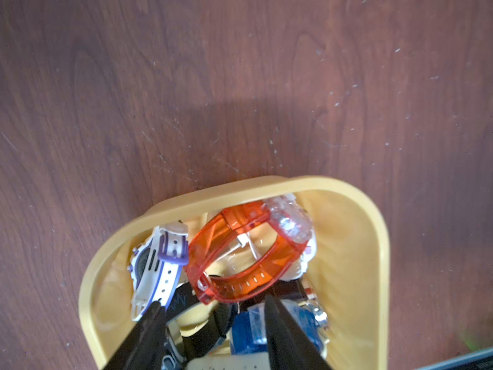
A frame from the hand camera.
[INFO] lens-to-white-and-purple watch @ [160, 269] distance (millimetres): 123
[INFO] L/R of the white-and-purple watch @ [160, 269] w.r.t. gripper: left
